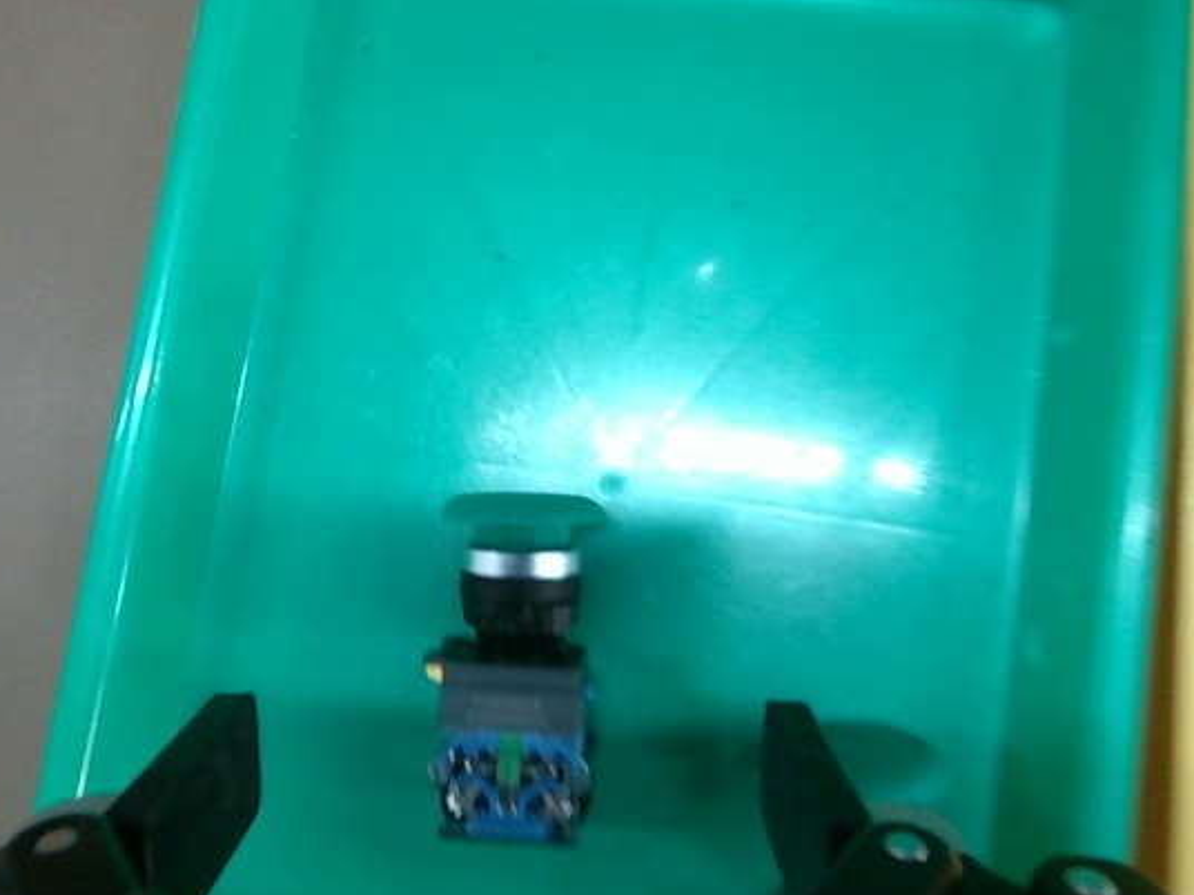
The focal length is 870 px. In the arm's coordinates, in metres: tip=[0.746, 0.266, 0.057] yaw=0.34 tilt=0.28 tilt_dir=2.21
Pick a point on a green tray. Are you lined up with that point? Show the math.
Green tray: at (731, 205)
Going straight down, the gripper lands at: (540, 692)
Gap right in the picture ≈ 0.050 m
Gap up in the picture ≈ 0.123 m
Picture right, in the arm's axes = (cos(yaw), sin(yaw)) = (cos(0.34), sin(0.34)) = (0.943, 0.333)
Picture up, in the arm's axes = (-sin(yaw), cos(yaw)) = (-0.333, 0.943)
Move = gap right · picture right + gap up · picture up = 0.050 · (0.943, 0.333) + 0.123 · (-0.333, 0.943) = (0.006, 0.133) m
New position = tip + move = (0.746, 0.266) + (0.006, 0.133) = (0.752, 0.399) m
Length of the move = √(0.006² + 0.133²) = 0.133 m
Lined up (within 0.02 m)? 0.133 ≥ 0.02, so no
